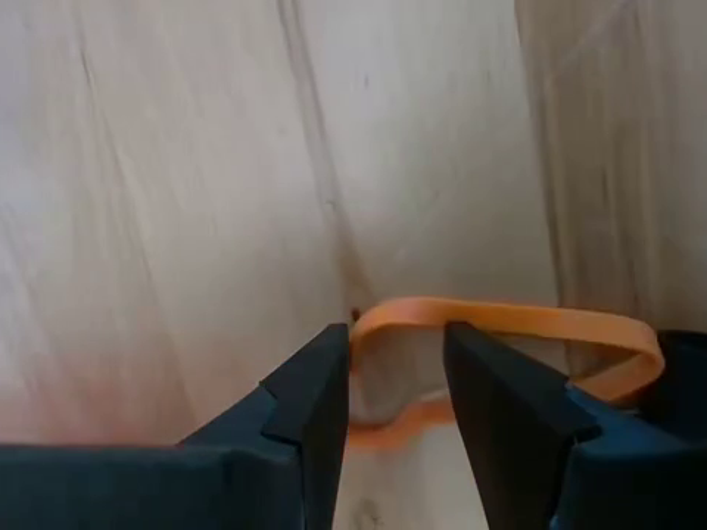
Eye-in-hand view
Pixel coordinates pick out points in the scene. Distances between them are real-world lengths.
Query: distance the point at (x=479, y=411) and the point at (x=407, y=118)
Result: 0.060 metres
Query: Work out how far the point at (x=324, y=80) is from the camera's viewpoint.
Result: 0.101 metres
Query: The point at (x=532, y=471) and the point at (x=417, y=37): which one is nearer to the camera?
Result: the point at (x=532, y=471)
